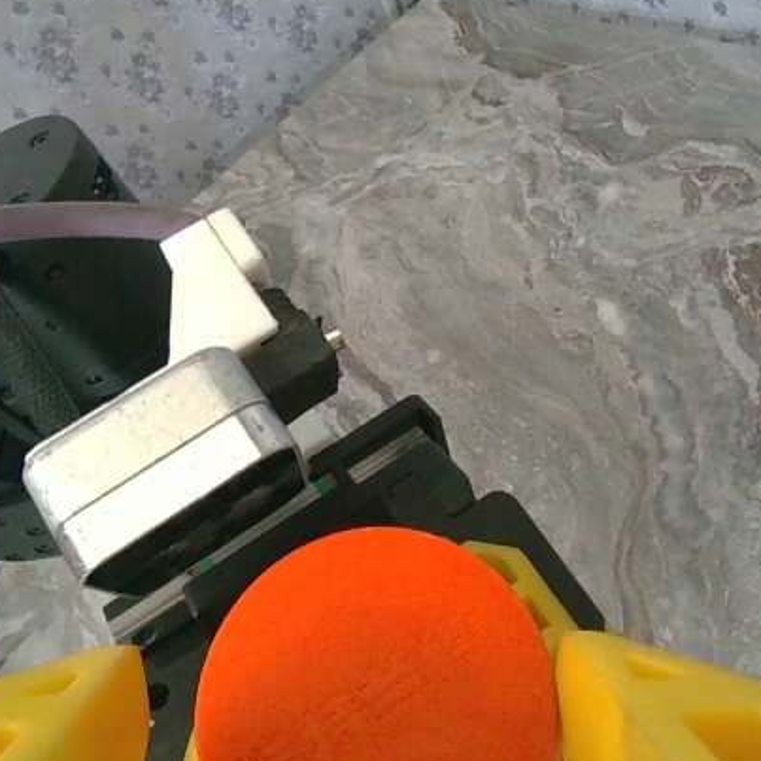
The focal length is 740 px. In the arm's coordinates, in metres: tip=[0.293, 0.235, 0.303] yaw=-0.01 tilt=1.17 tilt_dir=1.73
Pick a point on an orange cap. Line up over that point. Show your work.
Orange cap: at (380, 710)
Going straight down, the gripper lands at: (351, 678)
Offset right in the image ≈ 0.003 m
Offset up in the image ≈ -0.004 m
Image right, in the arm's axes = (cos(yaw), sin(yaw)) = (cos(-0.01), sin(-0.01)) = (1.000, -0.010)
Image up, in the arm's axes = (-sin(yaw), cos(yaw)) = (0.010, 1.000)
Move = offset right × image right + offset up × image up = 0.003 × (1.000, -0.010) + (-0.004) × (0.010, 1.000) = (0.003, -0.004) m
Target = tip + move = (0.293, 0.235) + (0.003, -0.004) = (0.296, 0.231) m
Distance to move = √(0.003² + (-0.004)²) = 0.005 m
Lined up before the move (within 0.02 m)? 0.005 < 0.02, so yes
